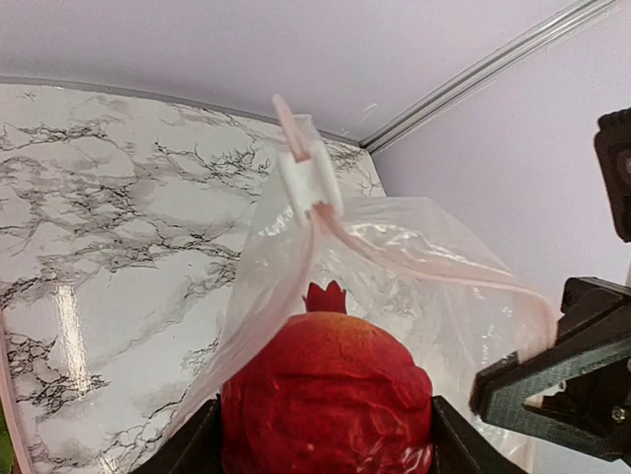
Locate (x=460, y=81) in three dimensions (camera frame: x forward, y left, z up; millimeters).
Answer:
(560, -272, 316)

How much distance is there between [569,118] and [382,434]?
2.070ft

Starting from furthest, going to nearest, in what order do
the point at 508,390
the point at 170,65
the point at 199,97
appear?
the point at 199,97
the point at 170,65
the point at 508,390

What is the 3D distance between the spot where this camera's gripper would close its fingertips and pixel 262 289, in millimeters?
287

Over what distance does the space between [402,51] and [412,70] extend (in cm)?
6.1

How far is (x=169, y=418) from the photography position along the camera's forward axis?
0.804ft

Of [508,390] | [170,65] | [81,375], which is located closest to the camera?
[508,390]

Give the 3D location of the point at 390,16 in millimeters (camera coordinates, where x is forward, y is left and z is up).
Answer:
(387, -97, 319)

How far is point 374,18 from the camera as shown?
386 mm

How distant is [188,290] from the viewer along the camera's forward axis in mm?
312

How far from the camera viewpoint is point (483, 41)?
1.556 ft

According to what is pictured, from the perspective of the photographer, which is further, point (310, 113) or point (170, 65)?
point (310, 113)

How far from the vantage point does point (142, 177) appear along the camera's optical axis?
0.318m

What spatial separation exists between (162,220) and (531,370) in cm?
33.4

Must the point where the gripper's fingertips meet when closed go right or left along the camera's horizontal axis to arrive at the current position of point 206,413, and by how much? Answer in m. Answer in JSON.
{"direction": "left", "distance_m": 0.033}

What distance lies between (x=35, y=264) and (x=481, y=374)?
1.054 ft

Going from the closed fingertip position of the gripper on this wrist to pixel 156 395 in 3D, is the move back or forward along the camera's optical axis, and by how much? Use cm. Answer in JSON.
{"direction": "forward", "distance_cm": 15.4}

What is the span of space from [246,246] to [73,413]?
25.9 cm

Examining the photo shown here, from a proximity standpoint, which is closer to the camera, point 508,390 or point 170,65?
point 508,390

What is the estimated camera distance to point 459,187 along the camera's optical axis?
0.606m

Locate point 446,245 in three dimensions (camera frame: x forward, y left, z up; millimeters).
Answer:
(598, -234, -4)

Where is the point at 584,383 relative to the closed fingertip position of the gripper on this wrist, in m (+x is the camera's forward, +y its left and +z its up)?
(0.012, -0.113, -0.008)

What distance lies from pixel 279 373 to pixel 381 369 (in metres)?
0.025

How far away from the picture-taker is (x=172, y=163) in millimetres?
351

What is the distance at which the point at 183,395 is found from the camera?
0.868 feet

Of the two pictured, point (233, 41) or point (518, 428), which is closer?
point (518, 428)

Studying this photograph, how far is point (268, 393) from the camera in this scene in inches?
2.87
